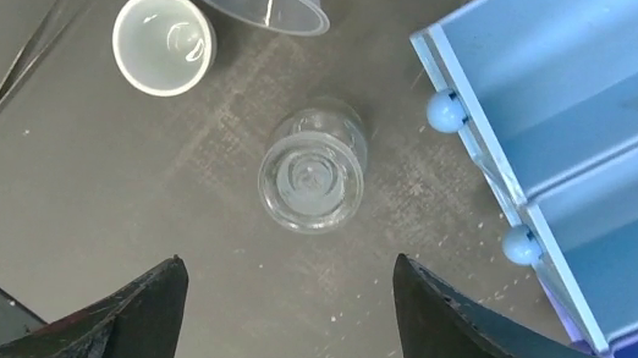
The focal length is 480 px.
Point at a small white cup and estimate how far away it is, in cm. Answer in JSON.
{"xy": [164, 45], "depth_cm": 24.1}
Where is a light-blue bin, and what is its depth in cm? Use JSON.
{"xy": [561, 73], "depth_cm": 23.3}
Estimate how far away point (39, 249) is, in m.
0.295
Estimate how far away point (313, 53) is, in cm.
24.3
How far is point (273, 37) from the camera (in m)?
0.243
